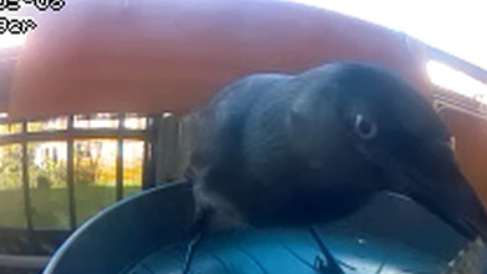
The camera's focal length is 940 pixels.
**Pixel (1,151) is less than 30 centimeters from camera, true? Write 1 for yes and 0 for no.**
0

